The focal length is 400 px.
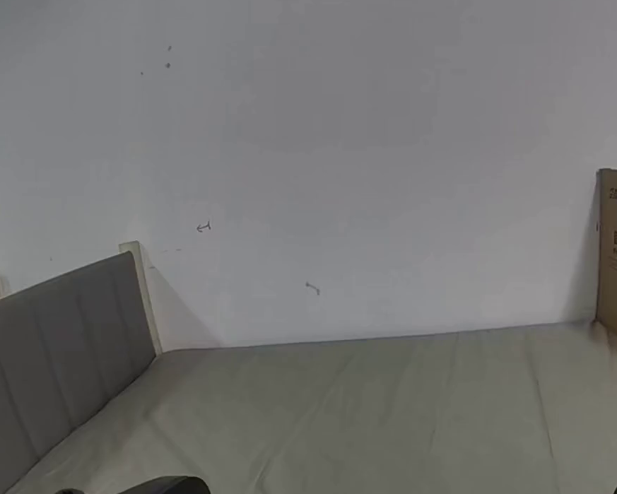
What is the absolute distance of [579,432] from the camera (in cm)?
54.6

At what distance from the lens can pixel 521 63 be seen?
1000 millimetres

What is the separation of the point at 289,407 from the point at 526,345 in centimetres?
65.0

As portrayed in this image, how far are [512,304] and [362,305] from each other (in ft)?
1.544

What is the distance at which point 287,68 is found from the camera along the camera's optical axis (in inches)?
45.20

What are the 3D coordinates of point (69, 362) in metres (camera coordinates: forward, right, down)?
(0.906, -0.627, 0.263)

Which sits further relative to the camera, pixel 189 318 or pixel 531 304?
pixel 189 318

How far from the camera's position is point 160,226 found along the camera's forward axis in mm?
1305

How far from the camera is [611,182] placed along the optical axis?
0.931 meters

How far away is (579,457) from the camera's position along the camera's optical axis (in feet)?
1.590

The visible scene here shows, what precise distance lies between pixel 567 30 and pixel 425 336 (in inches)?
41.77

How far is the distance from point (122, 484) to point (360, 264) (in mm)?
856

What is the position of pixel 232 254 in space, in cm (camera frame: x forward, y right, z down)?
(126.8, -24.2, 2.1)

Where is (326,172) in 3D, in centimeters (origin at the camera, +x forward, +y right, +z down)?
(117.3, 4.7, -21.7)

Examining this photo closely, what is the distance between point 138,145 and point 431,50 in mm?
965

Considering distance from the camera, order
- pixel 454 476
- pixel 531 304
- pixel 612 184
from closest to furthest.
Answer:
pixel 454 476, pixel 612 184, pixel 531 304

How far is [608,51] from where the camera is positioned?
0.920 m

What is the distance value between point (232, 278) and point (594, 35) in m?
1.383

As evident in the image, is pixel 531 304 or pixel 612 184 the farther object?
pixel 531 304

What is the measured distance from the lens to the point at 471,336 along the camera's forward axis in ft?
3.523

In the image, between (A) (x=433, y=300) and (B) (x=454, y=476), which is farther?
(A) (x=433, y=300)

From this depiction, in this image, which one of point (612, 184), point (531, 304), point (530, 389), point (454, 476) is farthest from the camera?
point (531, 304)

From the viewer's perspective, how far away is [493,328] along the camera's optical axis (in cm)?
113.7
